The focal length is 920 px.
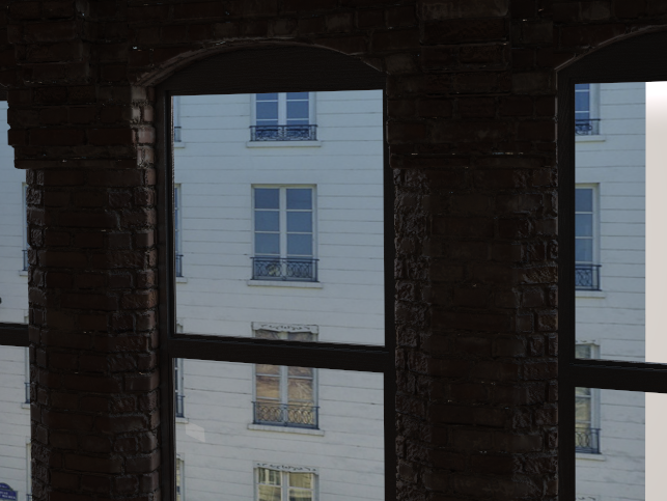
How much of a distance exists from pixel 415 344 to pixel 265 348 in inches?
23.6

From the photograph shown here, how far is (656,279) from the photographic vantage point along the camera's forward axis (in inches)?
122

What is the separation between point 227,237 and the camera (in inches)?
137

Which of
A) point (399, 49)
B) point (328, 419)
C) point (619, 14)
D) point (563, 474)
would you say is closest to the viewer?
point (619, 14)

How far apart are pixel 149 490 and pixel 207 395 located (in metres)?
0.42

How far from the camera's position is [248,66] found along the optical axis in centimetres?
333

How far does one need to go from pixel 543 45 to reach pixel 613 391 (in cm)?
116

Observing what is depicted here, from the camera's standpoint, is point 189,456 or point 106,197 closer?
point 106,197

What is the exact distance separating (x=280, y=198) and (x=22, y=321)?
124cm

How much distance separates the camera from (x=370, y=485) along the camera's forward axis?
3.41 m

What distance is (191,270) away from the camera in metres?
3.52

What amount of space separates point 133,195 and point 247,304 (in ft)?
1.95

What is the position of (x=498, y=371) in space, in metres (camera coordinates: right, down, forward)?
(0.53, 0.39, 3.07)

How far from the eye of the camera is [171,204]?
3502mm

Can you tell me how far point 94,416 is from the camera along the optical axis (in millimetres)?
3485

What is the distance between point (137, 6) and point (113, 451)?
1659mm

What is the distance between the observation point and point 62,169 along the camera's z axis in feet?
11.2

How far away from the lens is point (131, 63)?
3230 mm

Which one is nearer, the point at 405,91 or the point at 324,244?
the point at 405,91

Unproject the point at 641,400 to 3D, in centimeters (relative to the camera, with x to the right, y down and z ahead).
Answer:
(100, 48, 314)

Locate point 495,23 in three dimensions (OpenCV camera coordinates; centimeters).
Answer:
(49, -69, 277)

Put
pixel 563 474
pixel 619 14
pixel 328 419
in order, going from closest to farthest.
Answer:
pixel 619 14
pixel 563 474
pixel 328 419

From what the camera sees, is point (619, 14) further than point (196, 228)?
No
